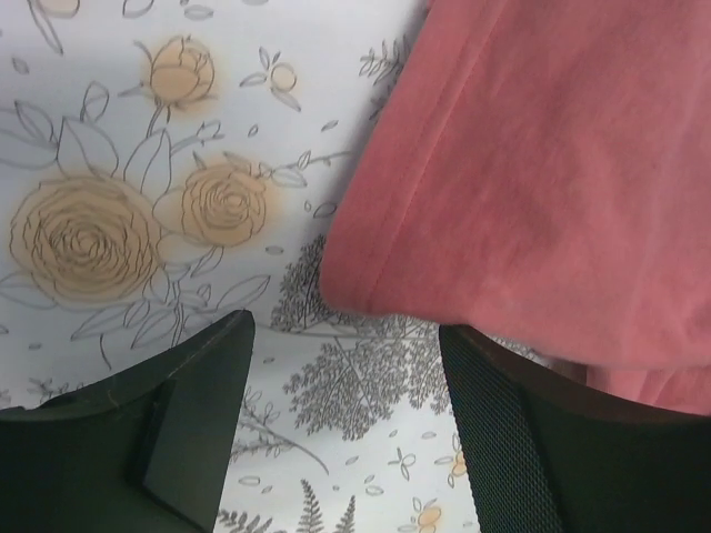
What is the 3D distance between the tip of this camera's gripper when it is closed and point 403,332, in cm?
3.8

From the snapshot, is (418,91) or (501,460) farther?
(418,91)

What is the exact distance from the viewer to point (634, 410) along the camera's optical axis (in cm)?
6.9

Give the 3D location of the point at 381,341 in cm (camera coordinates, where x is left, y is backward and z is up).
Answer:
(-1.4, -17.5, -2.8)

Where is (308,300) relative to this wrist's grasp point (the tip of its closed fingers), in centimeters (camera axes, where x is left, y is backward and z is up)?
(1.3, -0.9, 0.7)

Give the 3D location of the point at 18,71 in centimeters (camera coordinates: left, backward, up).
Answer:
(8.5, -11.1, 5.1)

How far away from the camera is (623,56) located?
0.131 meters

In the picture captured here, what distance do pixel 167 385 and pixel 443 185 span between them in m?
0.094

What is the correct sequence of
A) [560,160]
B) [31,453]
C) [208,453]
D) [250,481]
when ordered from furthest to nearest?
[250,481] → [560,160] → [208,453] → [31,453]

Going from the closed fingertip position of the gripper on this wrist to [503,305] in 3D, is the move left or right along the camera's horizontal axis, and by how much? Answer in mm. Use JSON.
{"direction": "right", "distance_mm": 49}

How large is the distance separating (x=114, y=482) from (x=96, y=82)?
0.104m

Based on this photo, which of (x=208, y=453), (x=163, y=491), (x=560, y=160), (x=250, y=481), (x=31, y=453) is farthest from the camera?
(x=250, y=481)

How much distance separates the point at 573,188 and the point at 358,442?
13.0 centimetres

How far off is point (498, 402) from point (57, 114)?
132 mm

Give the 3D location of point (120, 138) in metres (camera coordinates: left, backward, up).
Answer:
(0.064, -0.123, 0.038)

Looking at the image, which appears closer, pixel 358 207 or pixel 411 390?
pixel 358 207

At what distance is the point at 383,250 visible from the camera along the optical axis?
136mm

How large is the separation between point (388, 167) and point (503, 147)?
35 mm

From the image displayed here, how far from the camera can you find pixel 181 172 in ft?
0.430

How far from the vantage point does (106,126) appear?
0.121 metres

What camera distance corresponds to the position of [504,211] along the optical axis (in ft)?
0.423

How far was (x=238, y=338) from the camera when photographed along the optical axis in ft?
0.433

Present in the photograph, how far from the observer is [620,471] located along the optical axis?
2.08 inches

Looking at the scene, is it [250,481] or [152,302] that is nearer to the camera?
[152,302]

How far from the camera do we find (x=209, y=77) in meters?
0.126

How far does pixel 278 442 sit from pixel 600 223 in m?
0.140

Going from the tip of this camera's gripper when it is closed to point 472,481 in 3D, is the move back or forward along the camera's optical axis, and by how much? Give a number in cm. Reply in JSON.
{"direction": "back", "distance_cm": 4.1}
